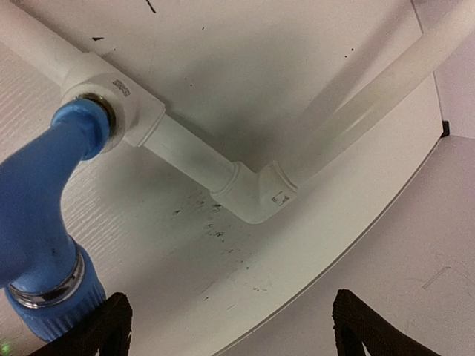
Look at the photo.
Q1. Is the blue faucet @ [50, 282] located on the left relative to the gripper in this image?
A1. Yes

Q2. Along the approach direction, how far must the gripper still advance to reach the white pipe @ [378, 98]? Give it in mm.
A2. Approx. 95 mm

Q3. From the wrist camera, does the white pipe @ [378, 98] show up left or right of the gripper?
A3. Right

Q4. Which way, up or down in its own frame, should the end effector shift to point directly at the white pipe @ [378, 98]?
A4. Up

